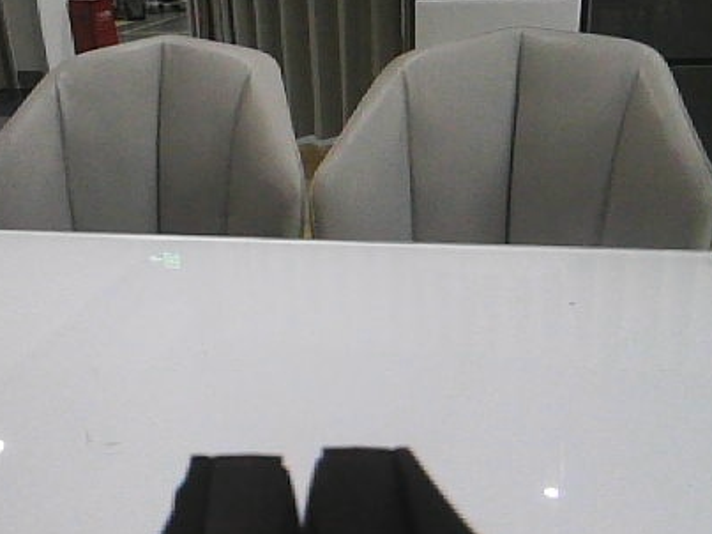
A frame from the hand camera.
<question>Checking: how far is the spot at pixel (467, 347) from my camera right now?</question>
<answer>69.7 centimetres</answer>
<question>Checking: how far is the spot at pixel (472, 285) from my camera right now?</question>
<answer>80.9 centimetres</answer>
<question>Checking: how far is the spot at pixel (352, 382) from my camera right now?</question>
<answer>65.2 centimetres</answer>
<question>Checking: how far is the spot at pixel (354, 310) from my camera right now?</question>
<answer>76.9 centimetres</answer>
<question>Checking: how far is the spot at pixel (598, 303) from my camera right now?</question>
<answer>76.5 centimetres</answer>
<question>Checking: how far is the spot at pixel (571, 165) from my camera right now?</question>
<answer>112.3 centimetres</answer>
